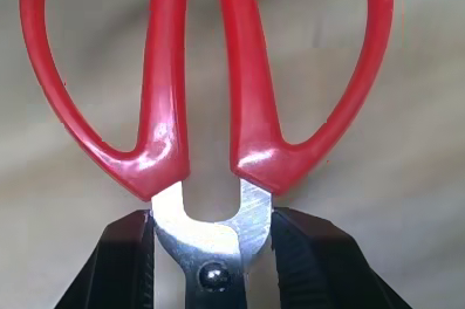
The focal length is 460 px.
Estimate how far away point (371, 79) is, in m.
0.096
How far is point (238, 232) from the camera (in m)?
0.093
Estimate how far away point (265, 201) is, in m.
0.093
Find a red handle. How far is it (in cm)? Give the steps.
Pixel: (272, 162)
Edge pixels: (227, 48), (389, 28)
Apparent span = sqrt((389 - 227)^2 + (48 - 28)^2) = 163 px
True span ≈ 3.5 cm
Distance = focal length * true span / apparent span = 460 * 3.5 / 163 = 9.9 cm
